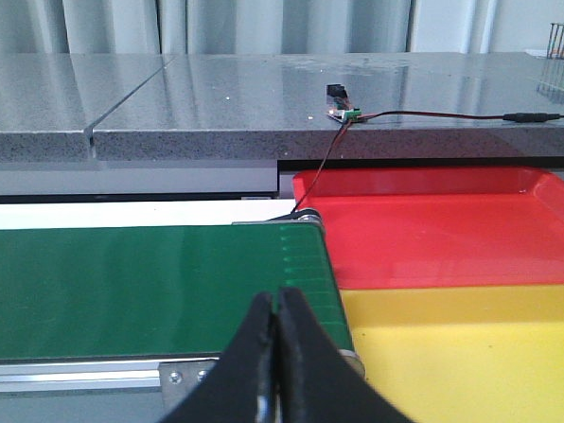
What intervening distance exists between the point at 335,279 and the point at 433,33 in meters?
0.944

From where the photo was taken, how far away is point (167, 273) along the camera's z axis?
1.073ft

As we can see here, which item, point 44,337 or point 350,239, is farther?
point 350,239

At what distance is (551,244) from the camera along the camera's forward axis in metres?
0.488

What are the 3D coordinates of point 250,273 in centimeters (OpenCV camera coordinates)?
(-2.2, 4.3, 32.7)

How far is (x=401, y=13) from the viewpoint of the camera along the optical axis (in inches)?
42.29

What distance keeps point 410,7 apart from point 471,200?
2.210 ft

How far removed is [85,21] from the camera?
1.071 meters

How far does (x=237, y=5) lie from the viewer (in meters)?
1.071

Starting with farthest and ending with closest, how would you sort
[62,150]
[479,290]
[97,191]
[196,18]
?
[196,18]
[97,191]
[62,150]
[479,290]

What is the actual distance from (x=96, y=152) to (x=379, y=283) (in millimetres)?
371

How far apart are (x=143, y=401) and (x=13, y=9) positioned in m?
1.121

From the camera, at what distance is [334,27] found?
1.083 meters

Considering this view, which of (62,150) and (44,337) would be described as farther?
(62,150)

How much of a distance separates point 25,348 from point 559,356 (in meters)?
0.356

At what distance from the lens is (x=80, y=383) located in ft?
0.847

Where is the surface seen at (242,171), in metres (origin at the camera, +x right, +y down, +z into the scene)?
(-0.050, -0.050, 0.583)

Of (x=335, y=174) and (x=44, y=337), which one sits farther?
(x=335, y=174)

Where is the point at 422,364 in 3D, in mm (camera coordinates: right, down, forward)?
(100, 109, 337)

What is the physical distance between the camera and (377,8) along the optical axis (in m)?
1.074

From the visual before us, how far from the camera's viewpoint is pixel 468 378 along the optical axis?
326 mm

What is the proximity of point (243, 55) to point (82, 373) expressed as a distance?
904 mm

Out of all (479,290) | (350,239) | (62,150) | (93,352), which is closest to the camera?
(93,352)
